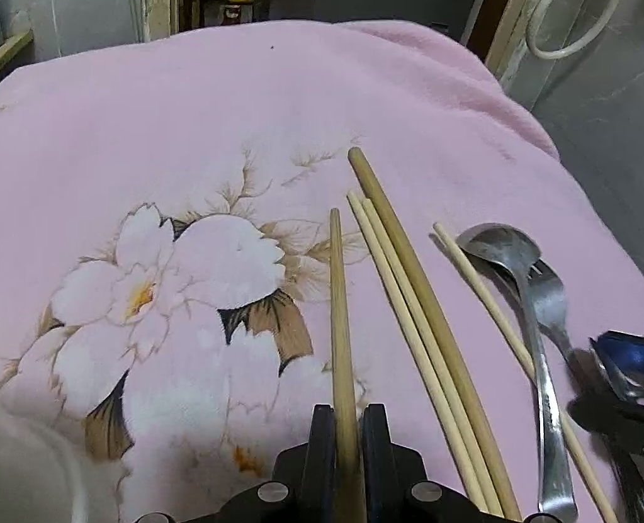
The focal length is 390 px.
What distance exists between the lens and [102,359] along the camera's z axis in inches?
4.74

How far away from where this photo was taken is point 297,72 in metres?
0.264

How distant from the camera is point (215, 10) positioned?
142.7 cm

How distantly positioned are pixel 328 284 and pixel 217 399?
0.065m

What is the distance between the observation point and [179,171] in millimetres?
186

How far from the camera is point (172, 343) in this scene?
5.02 inches

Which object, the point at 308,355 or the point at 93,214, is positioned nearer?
the point at 308,355

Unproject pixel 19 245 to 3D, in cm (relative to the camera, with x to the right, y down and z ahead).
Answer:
(-14.8, -1.4, 14.7)

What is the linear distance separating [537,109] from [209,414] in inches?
38.87

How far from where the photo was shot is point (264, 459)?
10.7cm

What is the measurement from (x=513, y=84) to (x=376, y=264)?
2.772 feet

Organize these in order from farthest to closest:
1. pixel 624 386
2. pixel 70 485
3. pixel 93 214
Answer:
pixel 93 214, pixel 624 386, pixel 70 485

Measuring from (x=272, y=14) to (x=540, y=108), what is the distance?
97.7cm

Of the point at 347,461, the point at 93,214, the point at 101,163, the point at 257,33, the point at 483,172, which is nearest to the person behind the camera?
the point at 347,461

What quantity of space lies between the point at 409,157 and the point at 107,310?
0.177 meters

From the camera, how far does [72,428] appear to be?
10.4 centimetres

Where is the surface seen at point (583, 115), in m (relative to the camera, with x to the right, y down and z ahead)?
(0.559, -0.347, 0.666)

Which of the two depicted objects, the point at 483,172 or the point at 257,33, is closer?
the point at 483,172

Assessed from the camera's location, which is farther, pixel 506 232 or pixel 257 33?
pixel 257 33

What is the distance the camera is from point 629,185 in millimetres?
580

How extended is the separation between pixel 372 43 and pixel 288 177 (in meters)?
0.188

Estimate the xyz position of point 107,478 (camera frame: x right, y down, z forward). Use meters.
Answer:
(-0.070, 0.066, 0.095)

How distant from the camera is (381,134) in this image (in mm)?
228
